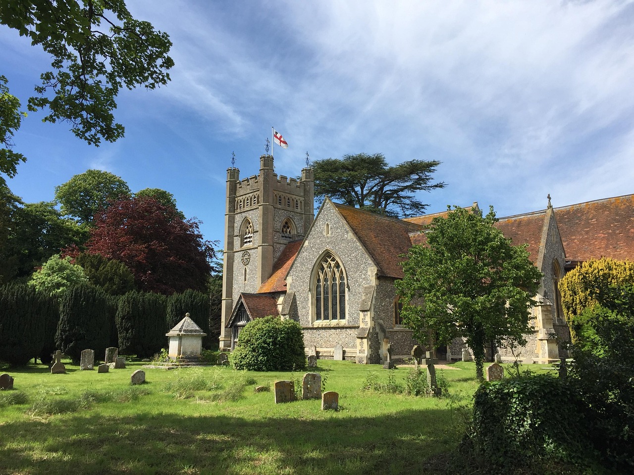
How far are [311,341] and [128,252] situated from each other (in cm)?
1686

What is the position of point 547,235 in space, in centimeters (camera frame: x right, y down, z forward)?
(1174, -11, 2400)

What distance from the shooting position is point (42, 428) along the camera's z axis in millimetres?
8188

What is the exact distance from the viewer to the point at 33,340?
66.3 ft

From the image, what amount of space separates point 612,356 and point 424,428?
337cm

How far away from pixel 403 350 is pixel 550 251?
357 inches

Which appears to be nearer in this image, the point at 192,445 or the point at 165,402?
the point at 192,445

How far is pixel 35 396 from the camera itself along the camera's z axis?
11.1 metres

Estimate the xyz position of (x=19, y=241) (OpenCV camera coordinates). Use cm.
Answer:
(-2504, 35, 3962)

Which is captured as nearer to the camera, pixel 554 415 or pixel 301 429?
pixel 554 415

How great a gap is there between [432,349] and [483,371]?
720 centimetres

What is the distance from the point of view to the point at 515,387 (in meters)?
6.06

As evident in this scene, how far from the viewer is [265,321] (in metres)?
18.7

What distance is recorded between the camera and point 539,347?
21.2m

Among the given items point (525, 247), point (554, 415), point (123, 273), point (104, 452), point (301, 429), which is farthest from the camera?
point (123, 273)

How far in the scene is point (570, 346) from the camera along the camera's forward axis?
20.3 feet

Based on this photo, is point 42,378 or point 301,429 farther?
point 42,378

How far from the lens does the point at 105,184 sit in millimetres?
47844

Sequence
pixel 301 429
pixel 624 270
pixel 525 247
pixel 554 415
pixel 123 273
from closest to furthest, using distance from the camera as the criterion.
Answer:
pixel 554 415
pixel 301 429
pixel 525 247
pixel 624 270
pixel 123 273

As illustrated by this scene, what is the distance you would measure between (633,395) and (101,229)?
37.9 metres

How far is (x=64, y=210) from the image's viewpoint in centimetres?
4631

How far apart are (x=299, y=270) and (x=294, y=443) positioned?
21410 millimetres

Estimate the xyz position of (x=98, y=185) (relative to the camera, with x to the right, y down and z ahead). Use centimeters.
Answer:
(-2198, -521, 4750)
